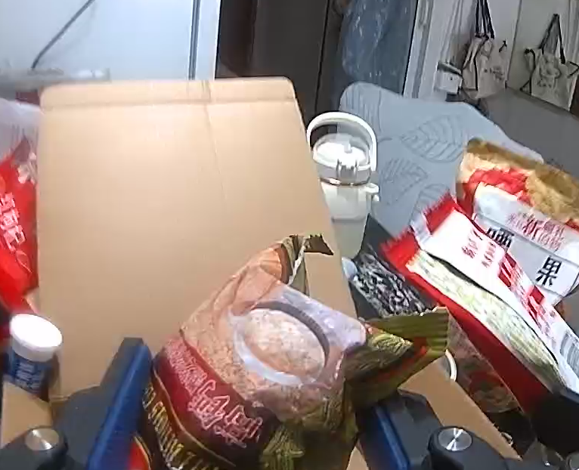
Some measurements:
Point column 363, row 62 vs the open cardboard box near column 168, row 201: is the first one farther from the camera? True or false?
true

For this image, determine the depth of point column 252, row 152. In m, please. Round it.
0.38 metres

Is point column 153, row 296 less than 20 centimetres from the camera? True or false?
false

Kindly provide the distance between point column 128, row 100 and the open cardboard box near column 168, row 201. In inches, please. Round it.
4 inches

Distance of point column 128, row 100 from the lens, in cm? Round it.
36 centimetres

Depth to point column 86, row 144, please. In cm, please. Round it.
33 centimetres

